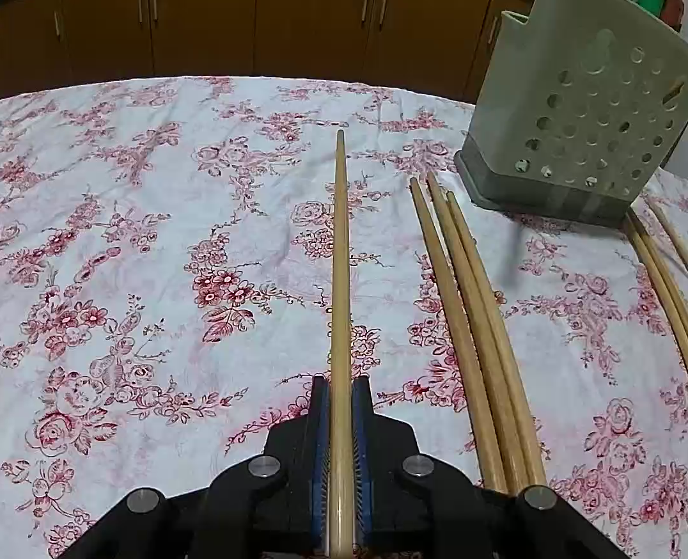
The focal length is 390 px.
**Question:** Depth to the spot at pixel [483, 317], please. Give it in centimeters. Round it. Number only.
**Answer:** 16

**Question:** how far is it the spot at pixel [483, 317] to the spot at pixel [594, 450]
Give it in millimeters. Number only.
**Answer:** 76

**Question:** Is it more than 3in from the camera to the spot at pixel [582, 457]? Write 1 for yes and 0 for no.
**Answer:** 1

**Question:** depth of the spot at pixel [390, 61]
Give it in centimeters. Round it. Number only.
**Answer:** 122

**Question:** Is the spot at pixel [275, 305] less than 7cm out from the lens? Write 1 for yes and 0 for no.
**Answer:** 0

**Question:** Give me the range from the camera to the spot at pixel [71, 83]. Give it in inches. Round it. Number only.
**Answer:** 45

